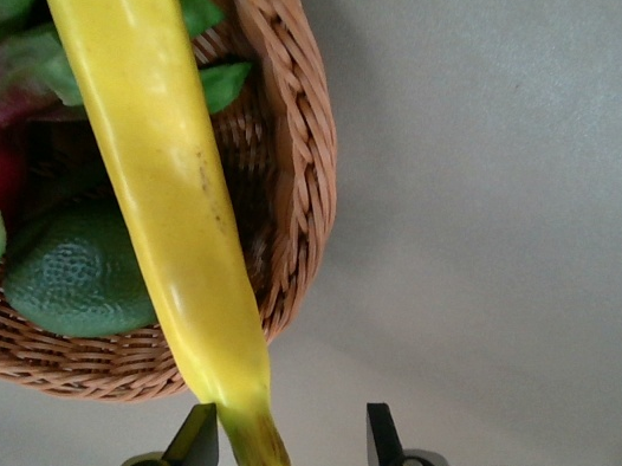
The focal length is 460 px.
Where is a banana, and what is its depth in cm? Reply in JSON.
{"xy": [120, 25], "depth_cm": 12.4}
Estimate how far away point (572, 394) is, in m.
0.281
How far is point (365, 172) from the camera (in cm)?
22.7
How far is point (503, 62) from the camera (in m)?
0.199
